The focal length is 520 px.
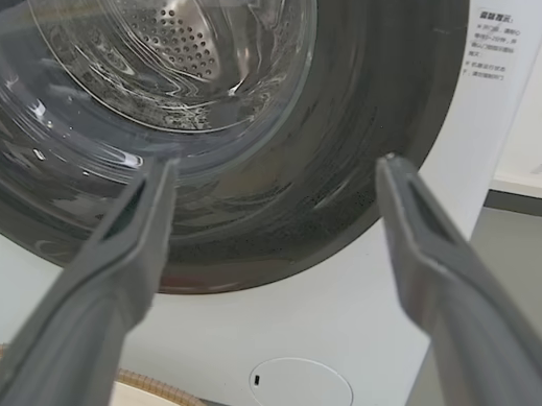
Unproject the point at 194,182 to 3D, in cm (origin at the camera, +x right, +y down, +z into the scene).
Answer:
(-6.6, -1.9, 44.3)

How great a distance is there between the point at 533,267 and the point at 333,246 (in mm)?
665

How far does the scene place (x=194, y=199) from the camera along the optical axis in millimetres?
444

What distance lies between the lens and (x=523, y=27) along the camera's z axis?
0.336m

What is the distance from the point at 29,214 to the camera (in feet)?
1.556

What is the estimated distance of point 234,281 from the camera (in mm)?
461

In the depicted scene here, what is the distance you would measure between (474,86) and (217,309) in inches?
13.06

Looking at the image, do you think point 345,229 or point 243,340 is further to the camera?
point 243,340

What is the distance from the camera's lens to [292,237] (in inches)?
16.75

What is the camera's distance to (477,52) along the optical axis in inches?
13.83

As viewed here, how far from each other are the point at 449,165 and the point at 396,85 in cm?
9.6

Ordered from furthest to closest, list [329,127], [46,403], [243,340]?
1. [243,340]
2. [329,127]
3. [46,403]

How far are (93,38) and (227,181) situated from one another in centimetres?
18.0

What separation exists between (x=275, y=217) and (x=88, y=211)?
17.2cm

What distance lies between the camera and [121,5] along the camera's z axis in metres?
0.432

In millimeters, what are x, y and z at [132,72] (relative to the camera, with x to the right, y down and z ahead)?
(-128, -119, 460)

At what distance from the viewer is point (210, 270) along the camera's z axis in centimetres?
46.2

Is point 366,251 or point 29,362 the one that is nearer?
point 29,362

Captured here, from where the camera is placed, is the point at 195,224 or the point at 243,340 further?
the point at 243,340

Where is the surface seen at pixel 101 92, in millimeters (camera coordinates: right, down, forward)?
(-158, -103, 468)

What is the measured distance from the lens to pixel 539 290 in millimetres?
885

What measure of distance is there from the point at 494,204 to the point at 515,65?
2.580ft

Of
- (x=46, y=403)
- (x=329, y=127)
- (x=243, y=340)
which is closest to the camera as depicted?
(x=46, y=403)
